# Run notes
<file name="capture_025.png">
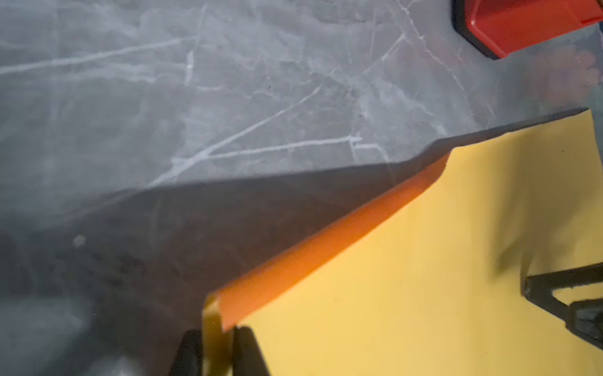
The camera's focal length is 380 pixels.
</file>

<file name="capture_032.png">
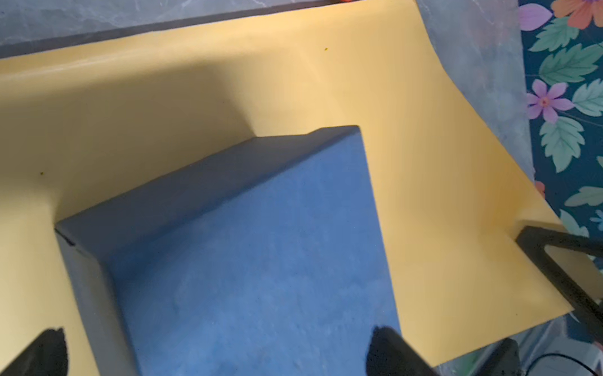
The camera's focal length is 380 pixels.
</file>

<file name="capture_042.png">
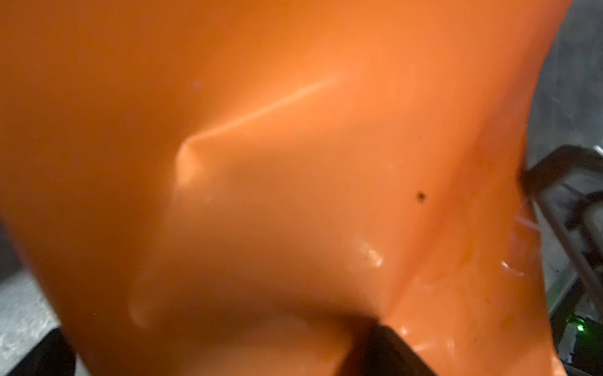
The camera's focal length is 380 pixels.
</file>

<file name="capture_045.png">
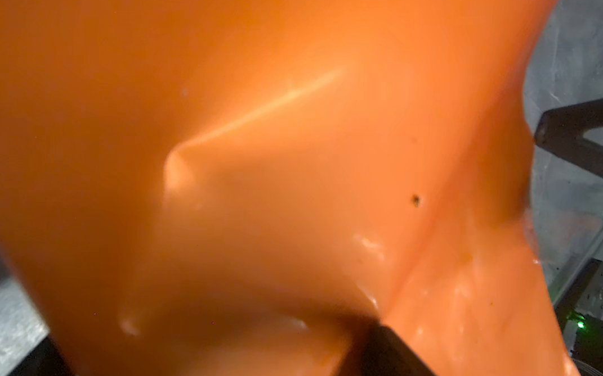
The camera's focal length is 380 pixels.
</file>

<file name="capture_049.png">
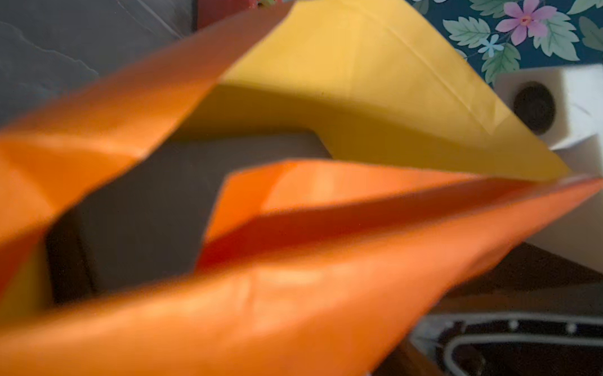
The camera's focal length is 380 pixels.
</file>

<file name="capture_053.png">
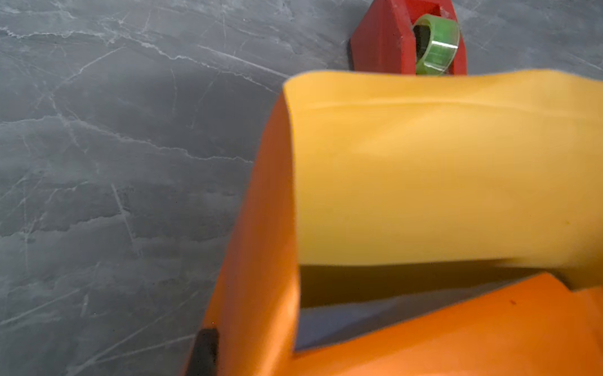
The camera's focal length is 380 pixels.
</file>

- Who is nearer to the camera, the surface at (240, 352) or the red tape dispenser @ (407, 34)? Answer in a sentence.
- The closer one is the surface at (240, 352).
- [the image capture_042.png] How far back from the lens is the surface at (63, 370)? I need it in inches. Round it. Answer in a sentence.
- It's about 3 inches away.
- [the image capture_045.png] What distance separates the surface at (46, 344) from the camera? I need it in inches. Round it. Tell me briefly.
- 3 inches, roughly.
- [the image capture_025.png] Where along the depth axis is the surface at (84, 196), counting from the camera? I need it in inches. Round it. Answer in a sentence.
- Its depth is about 4 inches.
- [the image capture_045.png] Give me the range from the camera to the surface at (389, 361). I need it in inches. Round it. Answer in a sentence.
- It's 4 inches away.
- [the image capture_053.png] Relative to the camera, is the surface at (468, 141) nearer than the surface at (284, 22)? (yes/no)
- yes
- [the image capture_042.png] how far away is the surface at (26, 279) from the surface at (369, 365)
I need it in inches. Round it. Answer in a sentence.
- It's about 4 inches.
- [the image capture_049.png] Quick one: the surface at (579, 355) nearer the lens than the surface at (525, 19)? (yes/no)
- yes
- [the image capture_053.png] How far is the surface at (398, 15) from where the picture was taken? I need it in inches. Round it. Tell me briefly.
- Somewhere near 12 inches.
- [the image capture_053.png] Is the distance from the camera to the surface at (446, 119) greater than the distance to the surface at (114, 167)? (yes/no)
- no
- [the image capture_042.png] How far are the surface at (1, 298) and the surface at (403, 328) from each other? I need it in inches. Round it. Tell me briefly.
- Approximately 4 inches.
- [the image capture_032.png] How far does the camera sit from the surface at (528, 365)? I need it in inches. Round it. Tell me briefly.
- 23 inches or so.
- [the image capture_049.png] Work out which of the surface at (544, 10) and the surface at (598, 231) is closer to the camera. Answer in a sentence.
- The surface at (598, 231) sits closer.
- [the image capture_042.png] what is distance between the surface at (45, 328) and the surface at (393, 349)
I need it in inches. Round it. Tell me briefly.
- ~4 inches
